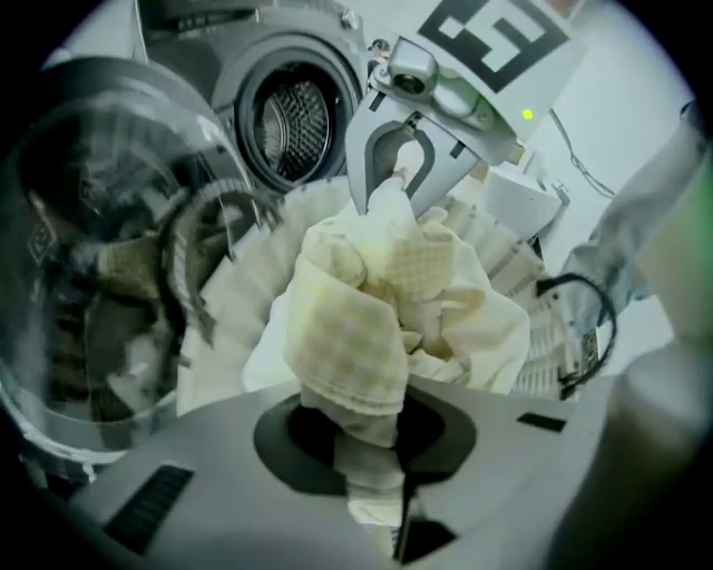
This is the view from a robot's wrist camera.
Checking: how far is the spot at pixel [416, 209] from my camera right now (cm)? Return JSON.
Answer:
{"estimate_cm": 11.7}
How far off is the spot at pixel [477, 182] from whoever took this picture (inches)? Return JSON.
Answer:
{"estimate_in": 69.2}
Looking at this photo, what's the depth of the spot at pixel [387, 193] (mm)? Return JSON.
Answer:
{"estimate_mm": 116}
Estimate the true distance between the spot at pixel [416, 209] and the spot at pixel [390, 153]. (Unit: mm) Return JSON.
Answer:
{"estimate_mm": 64}
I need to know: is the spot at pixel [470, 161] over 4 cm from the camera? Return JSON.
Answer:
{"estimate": true}
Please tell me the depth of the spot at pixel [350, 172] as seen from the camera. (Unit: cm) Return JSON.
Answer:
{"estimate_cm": 12.2}
